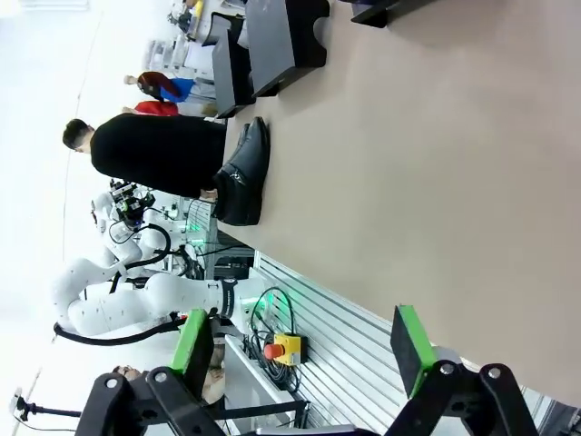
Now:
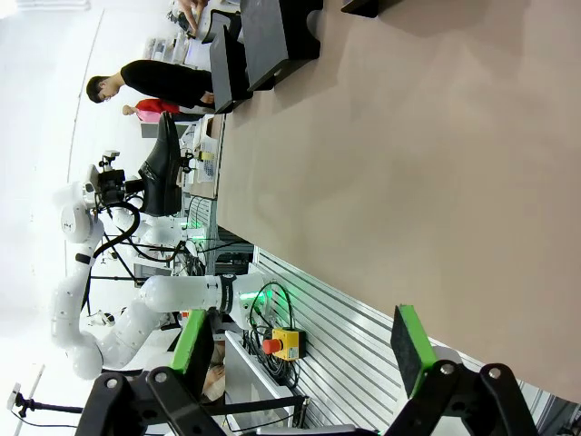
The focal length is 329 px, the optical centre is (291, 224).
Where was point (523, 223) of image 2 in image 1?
[528, 235]
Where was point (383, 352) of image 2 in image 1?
[384, 357]
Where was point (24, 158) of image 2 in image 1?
[22, 159]
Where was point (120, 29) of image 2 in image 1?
[120, 31]
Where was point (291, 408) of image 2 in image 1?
[293, 413]
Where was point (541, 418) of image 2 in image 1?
[542, 422]
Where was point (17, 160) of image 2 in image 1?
[16, 160]
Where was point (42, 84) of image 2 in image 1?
[41, 85]
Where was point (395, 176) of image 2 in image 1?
[402, 186]
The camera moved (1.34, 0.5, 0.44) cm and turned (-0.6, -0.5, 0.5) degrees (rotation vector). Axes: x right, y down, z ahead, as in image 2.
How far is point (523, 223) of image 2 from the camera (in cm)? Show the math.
Same point in image 1: (528, 235)
Lens distortion: too large to triangulate
Depth ≈ 21.8 cm
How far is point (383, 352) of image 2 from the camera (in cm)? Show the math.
Same point in image 1: (384, 357)
Lens distortion: too large to triangulate
Depth ≈ 54.4 cm
